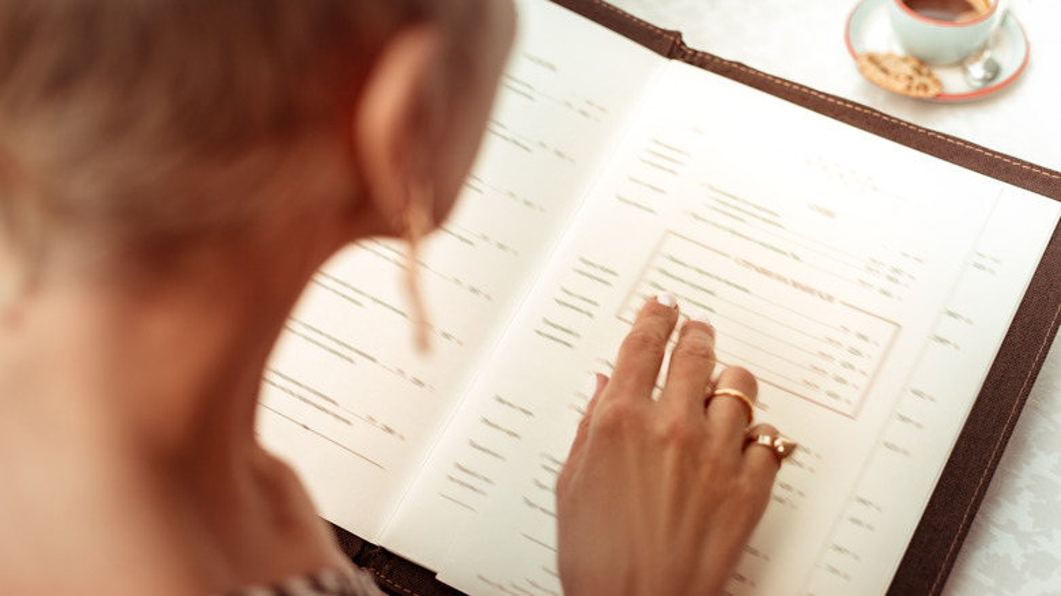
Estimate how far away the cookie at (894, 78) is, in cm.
68.7
